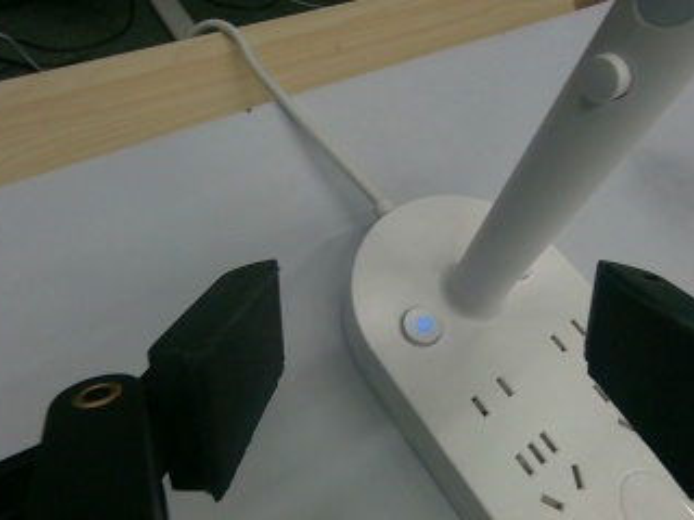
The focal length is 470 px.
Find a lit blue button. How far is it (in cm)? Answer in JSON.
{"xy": [423, 323], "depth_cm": 17.9}
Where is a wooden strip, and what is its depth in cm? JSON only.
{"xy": [202, 87], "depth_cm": 28.7}
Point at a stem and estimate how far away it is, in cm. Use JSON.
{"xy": [551, 172], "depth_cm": 12.0}
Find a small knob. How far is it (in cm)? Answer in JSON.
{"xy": [603, 76], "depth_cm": 9.4}
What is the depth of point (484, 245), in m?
0.15
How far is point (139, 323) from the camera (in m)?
0.19
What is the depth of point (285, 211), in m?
0.23
